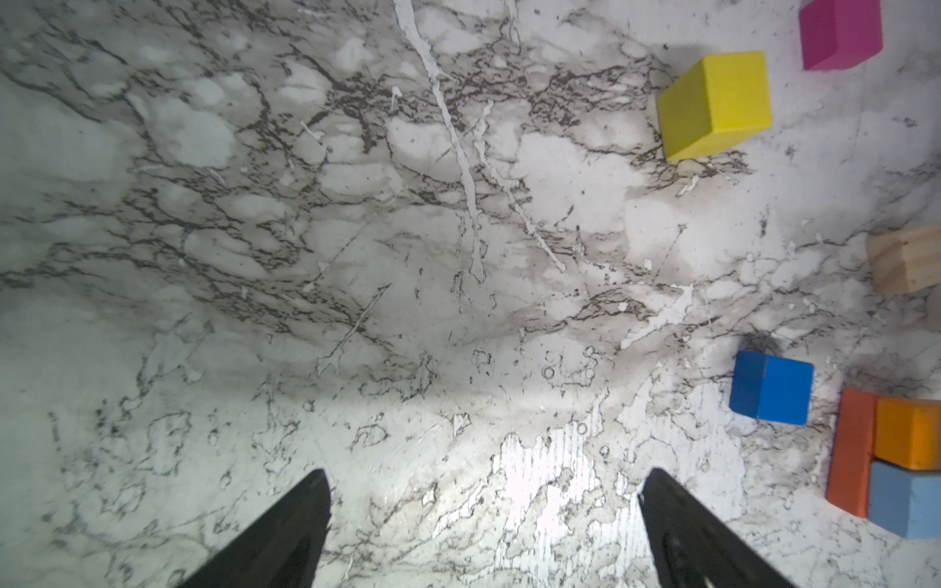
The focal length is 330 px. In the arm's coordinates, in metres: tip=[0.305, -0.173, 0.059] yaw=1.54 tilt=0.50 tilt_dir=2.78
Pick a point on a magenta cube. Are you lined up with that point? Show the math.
Magenta cube: at (841, 25)
Going straight down, the gripper lands at: (458, 422)
Offset right in the image ≈ 0.188 m
Offset up in the image ≈ 0.178 m
Image right, in the arm's axes = (cos(yaw), sin(yaw)) = (cos(1.54), sin(1.54)) = (0.031, 1.000)
Image up, in the arm's axes = (-sin(yaw), cos(yaw)) = (-1.000, 0.031)
Move = offset right * image right + offset up * image up = 0.188 * (0.031, 1.000) + 0.178 * (-1.000, 0.031) = (-0.172, 0.194) m
New position = tip + move = (0.305, -0.173) + (-0.172, 0.194) = (0.133, 0.021) m
Distance to move = sqrt((-0.172)^2 + 0.194^2) = 0.259 m
Lined up (within 0.02 m)? 0.259 >= 0.02, so no
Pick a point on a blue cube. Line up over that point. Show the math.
Blue cube: at (772, 382)
Going straight down, the gripper lands at: (458, 422)
Offset right in the image ≈ 0.149 m
Offset up in the image ≈ 0.014 m
Image right, in the arm's axes = (cos(yaw), sin(yaw)) = (cos(1.54), sin(1.54)) = (0.031, 1.000)
Image up, in the arm's axes = (-sin(yaw), cos(yaw)) = (-1.000, 0.031)
Move = offset right * image right + offset up * image up = 0.149 * (0.031, 1.000) + 0.014 * (-1.000, 0.031) = (-0.009, 0.149) m
New position = tip + move = (0.305, -0.173) + (-0.009, 0.149) = (0.296, -0.024) m
Distance to move = sqrt((-0.009)^2 + 0.149^2) = 0.149 m
Already lined up (within 0.02 m)? 0.149 >= 0.02, so no
